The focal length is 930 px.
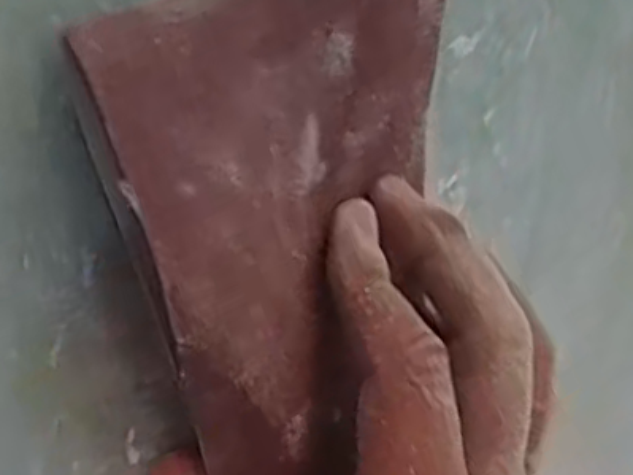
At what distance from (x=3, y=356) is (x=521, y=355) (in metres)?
0.120

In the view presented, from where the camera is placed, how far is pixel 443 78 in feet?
0.833

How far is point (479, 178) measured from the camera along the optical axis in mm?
283

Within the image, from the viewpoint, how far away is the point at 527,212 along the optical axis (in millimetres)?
306

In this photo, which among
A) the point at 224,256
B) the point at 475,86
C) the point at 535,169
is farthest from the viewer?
the point at 535,169

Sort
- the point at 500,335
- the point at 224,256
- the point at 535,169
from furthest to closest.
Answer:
the point at 535,169
the point at 500,335
the point at 224,256

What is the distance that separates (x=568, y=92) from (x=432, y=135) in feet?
0.197

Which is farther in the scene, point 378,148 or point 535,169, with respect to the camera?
point 535,169

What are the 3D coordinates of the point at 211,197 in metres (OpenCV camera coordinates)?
(-0.022, -0.008, 0.195)

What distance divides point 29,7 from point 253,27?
44 mm

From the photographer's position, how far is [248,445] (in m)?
0.224

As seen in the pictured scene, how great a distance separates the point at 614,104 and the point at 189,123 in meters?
0.175

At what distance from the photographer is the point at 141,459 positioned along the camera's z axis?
0.239 metres

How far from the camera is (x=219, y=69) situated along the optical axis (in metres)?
0.192

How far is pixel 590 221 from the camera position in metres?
0.333

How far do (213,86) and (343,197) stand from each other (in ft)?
0.184

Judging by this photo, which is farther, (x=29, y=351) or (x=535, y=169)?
(x=535, y=169)

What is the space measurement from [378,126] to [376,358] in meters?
0.059

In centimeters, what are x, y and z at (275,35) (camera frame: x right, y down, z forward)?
(-0.9, -4.3, 20.2)

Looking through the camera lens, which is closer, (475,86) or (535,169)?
(475,86)

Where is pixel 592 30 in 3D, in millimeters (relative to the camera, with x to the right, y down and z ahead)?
(85, -63, 289)

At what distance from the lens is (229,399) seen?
0.213 metres

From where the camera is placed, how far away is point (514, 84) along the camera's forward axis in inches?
10.88
